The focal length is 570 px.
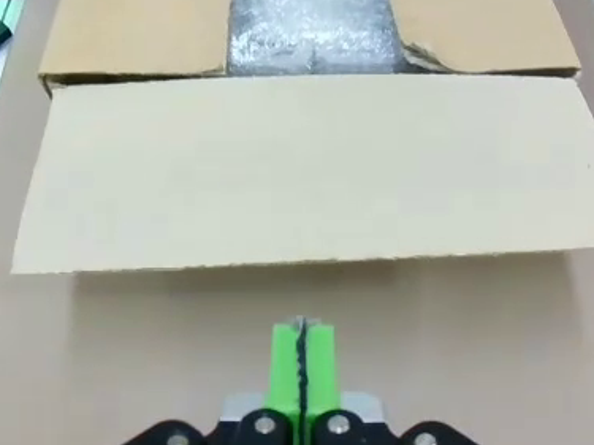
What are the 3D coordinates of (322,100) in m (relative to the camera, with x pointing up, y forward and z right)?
(0.070, 0.320, 0.015)

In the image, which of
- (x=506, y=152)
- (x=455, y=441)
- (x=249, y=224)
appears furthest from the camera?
(x=506, y=152)

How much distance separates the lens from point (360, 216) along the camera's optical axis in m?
0.277

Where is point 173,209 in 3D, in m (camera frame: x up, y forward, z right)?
(0.006, 0.278, -0.062)

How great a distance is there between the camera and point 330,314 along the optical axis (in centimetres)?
37.4

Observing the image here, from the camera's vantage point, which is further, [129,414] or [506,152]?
[129,414]

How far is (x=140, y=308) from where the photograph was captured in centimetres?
37.0

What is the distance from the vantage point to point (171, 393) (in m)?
0.347

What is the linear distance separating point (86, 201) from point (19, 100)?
22.6 centimetres

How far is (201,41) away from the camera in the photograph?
341mm

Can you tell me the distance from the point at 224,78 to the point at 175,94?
3.2cm

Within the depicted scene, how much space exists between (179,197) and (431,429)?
0.205 m

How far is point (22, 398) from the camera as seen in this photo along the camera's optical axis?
339mm

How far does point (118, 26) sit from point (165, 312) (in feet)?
0.635

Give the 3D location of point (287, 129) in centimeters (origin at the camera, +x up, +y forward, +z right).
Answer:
(5.1, 30.8, -0.5)

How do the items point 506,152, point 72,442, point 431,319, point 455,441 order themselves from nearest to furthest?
1. point 455,441
2. point 506,152
3. point 72,442
4. point 431,319

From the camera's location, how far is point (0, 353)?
351mm

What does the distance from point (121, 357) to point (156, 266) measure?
12.7 centimetres

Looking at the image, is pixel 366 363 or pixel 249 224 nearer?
pixel 249 224

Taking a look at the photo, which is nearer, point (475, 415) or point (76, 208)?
point (76, 208)

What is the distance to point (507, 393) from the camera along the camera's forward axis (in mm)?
352

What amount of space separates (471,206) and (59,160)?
0.224 meters

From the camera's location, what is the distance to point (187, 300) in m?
0.374
